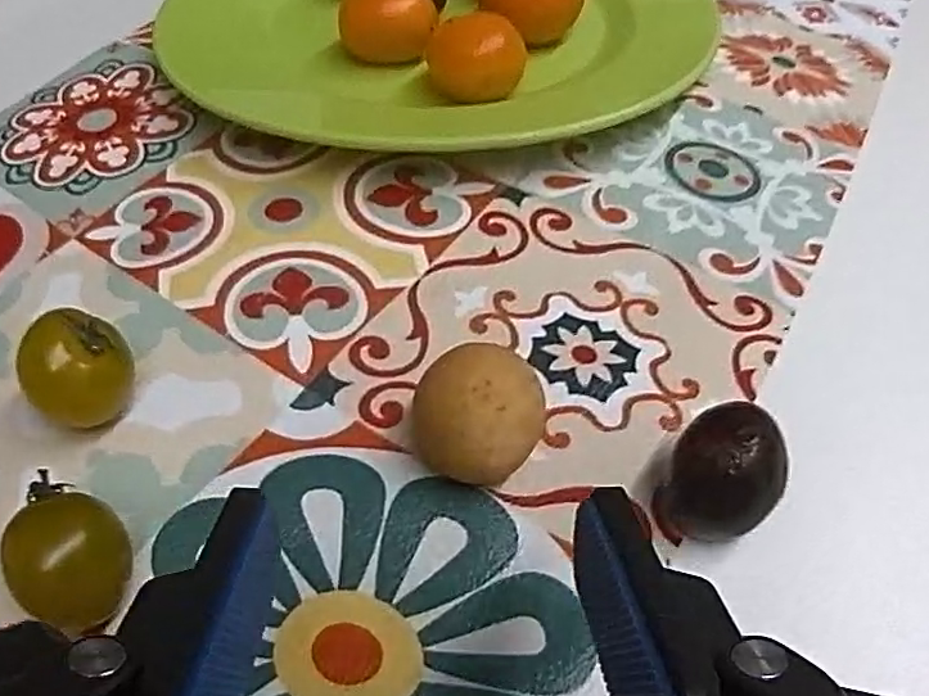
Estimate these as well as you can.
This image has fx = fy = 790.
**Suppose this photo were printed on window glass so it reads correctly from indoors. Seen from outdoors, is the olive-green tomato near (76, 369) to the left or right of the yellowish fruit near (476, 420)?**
right

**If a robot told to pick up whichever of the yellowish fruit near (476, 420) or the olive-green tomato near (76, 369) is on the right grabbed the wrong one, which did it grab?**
the olive-green tomato

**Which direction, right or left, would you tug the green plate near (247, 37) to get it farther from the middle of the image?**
left

